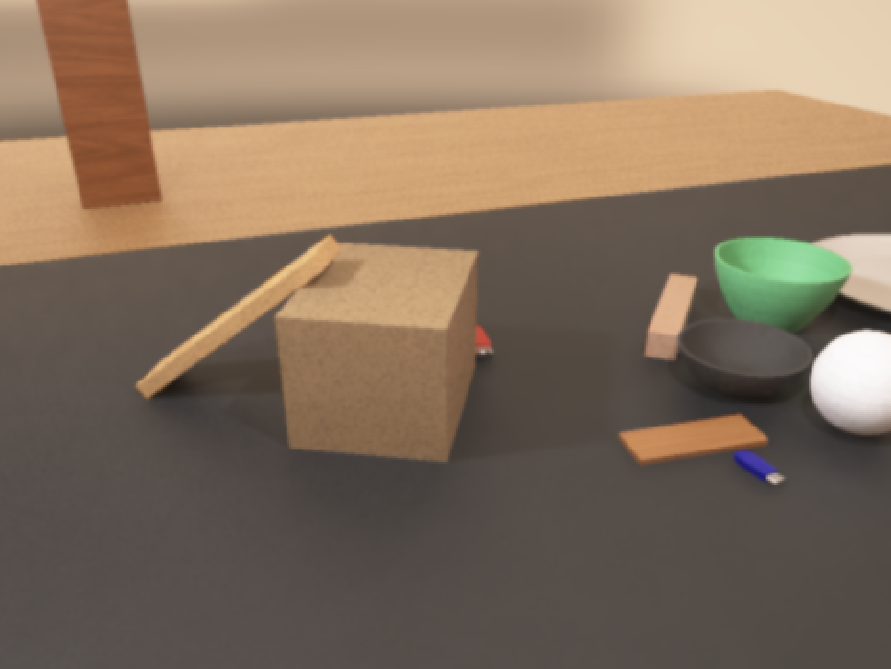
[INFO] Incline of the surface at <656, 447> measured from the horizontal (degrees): 2°
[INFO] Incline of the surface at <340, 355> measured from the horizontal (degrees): 90°
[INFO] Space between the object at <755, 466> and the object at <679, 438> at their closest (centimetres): 0.9 centimetres
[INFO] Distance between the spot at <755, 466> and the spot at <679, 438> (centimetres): 5.1 centimetres
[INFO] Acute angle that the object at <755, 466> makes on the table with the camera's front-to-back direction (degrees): 29°
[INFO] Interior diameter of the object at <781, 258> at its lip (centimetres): 10.1 centimetres
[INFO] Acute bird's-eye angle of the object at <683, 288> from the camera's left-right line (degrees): 69°
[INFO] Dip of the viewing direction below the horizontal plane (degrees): 25°
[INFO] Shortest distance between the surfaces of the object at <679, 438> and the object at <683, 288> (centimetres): 9.0 centimetres
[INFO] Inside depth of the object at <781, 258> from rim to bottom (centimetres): 5.3 centimetres
